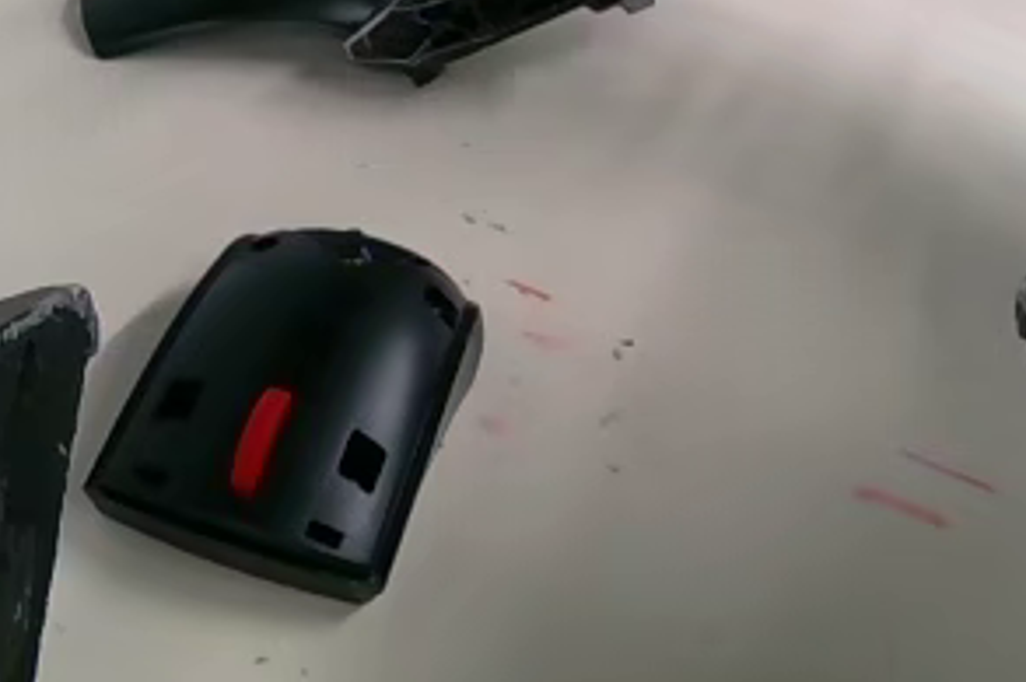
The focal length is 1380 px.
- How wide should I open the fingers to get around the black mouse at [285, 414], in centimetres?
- around 5.5 cm
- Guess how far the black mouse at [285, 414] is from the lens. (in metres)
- around 0.253 m
